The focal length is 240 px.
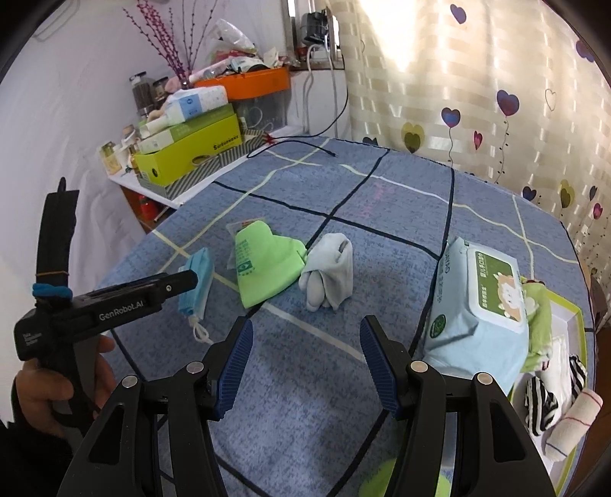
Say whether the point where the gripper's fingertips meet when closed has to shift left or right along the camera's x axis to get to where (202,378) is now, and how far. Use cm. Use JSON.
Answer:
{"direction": "left", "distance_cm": 3.7}

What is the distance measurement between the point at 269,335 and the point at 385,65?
23.41 inches

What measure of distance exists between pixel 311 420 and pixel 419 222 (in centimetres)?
29.3

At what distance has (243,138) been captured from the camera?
62.5 cm

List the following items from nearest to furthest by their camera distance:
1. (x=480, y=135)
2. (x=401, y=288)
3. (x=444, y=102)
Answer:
(x=401, y=288) → (x=444, y=102) → (x=480, y=135)

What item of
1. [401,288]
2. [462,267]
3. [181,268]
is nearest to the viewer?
[462,267]

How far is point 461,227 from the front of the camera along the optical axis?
305 millimetres

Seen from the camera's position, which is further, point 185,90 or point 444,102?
point 185,90

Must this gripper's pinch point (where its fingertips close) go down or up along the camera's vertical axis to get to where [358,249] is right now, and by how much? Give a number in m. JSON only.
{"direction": "up", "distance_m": 0.050}

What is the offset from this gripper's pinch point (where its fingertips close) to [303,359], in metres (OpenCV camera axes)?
(-0.002, 0.056, 0.075)

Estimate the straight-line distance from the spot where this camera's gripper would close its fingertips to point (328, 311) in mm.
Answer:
110

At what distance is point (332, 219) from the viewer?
1.080 ft

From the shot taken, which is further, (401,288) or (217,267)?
(217,267)

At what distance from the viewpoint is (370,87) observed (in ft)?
1.44

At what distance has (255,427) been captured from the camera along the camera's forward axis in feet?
0.54

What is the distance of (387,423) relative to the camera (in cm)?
15.6

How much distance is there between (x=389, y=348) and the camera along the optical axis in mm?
88

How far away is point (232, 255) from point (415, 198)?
0.31 m

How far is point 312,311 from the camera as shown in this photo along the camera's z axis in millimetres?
235

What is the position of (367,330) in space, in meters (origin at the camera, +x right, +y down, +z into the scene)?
(0.030, 0.033, 0.105)

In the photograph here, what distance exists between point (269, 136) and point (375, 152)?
29.8 cm

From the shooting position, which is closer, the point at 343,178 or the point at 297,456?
the point at 297,456

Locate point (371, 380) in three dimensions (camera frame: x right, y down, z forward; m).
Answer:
(0.059, 0.108, 0.184)

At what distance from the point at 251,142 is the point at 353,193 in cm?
34.4

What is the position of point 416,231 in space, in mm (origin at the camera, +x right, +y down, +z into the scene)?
(158, -40, 304)

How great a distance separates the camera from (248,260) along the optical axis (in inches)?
10.47

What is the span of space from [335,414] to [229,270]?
20.5 centimetres
